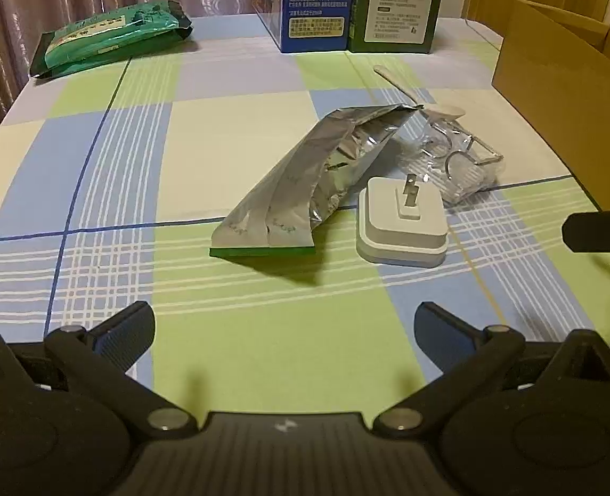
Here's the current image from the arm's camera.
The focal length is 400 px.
Looking through the camera, pixel 146,266 is about twenty-five centimetres away.
The range from the camera to pixel 213,400 is nineteen centimetres.
Between pixel 385,272 and pixel 513,367, the distance is eighteen centimetres.
Depth comparison of pixel 513,367 and pixel 385,272: the farther is pixel 385,272.
